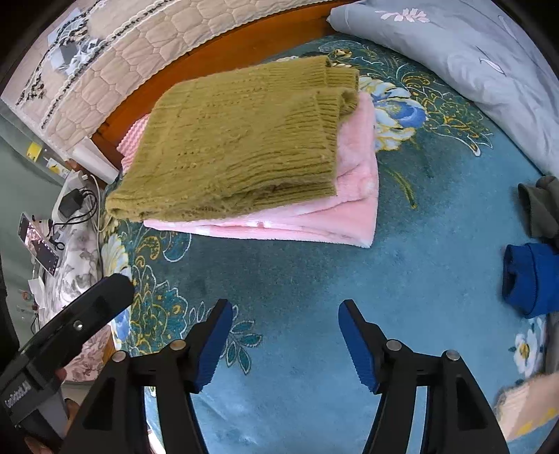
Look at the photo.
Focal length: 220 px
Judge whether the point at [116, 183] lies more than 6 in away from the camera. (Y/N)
Y
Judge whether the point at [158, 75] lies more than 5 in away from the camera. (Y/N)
Y
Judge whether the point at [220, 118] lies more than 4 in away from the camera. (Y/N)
Y
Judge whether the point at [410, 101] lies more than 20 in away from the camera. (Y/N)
N
